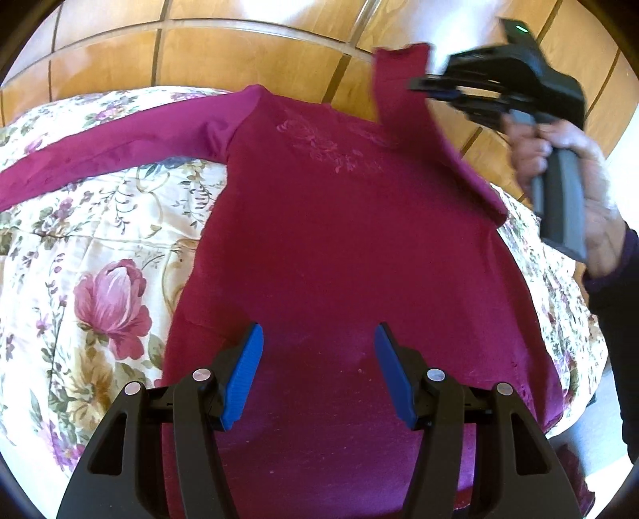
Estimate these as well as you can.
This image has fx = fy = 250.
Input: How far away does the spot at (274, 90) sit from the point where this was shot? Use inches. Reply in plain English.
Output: It's roughly 15.9in from the lens.
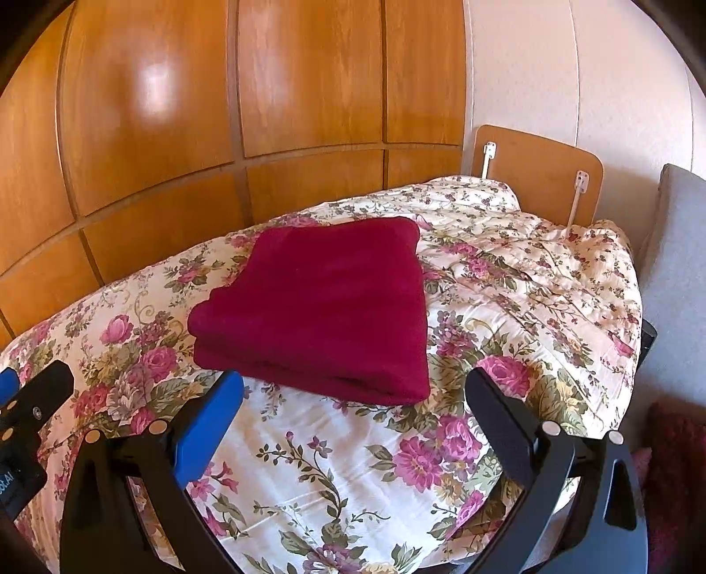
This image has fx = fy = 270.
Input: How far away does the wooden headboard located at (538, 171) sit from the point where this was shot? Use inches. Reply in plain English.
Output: It's roughly 23.7in from the lens.
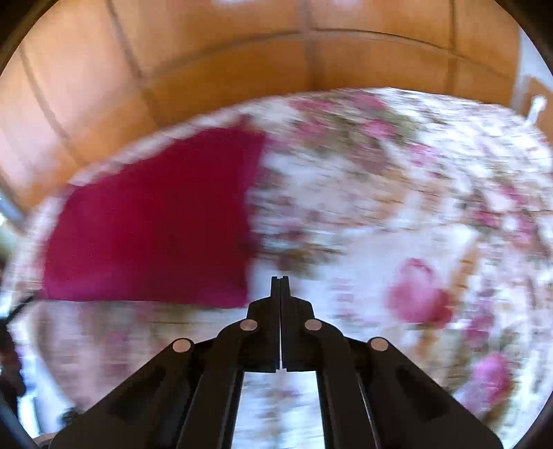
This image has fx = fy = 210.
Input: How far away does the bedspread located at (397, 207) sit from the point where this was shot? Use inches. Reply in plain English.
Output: It's roughly 7.2in from the lens.
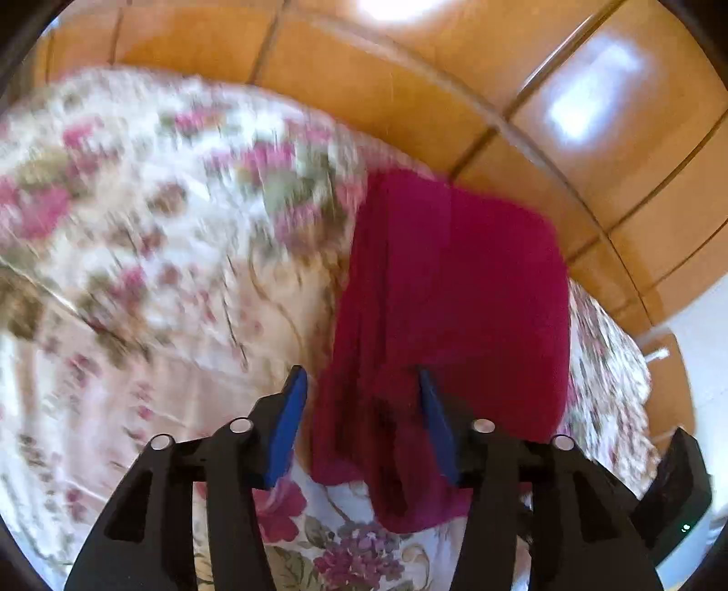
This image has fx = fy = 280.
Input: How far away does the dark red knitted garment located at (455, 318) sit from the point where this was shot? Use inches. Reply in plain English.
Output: It's roughly 6.0in from the lens.
